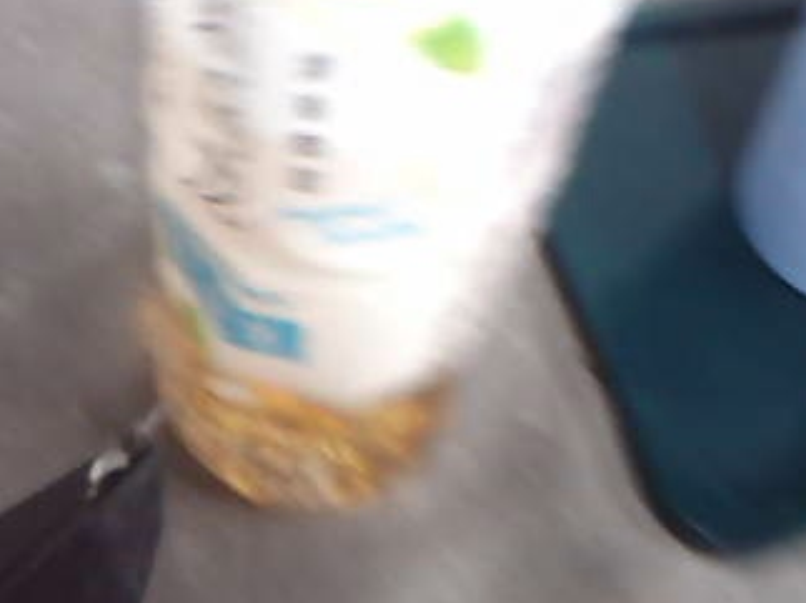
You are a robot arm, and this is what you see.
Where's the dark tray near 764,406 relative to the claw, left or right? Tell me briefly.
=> Horizontally, the dark tray near 764,406 is offset from the gripper to the right.
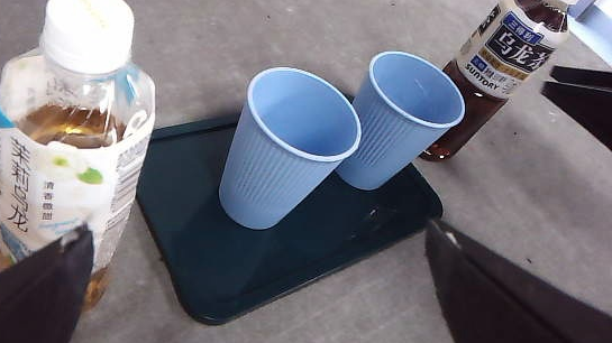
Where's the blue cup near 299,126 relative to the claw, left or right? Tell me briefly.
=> Horizontally, the blue cup near 299,126 is offset from the gripper to the right.
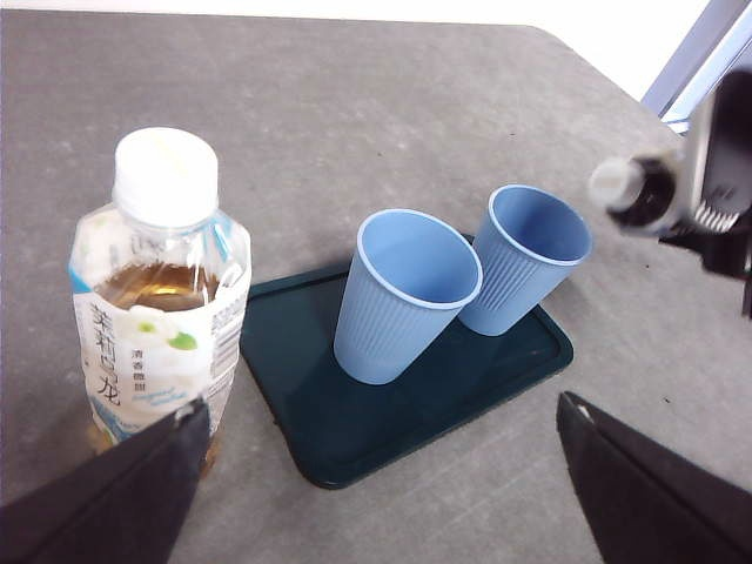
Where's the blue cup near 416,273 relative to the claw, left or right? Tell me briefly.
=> Horizontally, the blue cup near 416,273 is offset from the gripper to the right.
